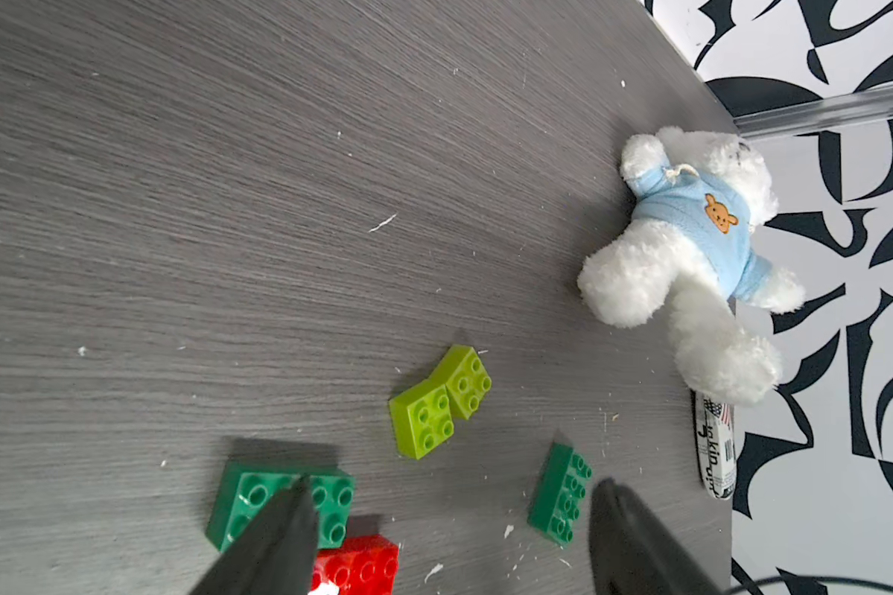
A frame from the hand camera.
The lime square brick seen at (x=423, y=424) — left of the gripper or not?
yes

How far ahead of your fingertips is the teddy bear seen at (x=681, y=256), counting only the way the gripper faces? Use centimetres. Reply in plain English.
Approx. 34.4cm.

How far must the end effector move forward until its tips are level with the lime square brick seen at (x=423, y=424)? Use centimetres. Reply in plain English.
Around 15.4cm forward.

Please report the left/right offset of the teddy bear seen at (x=681, y=256) from the gripper. Use centimetres. Reply in plain English.
Estimate: 22.1cm to the right.

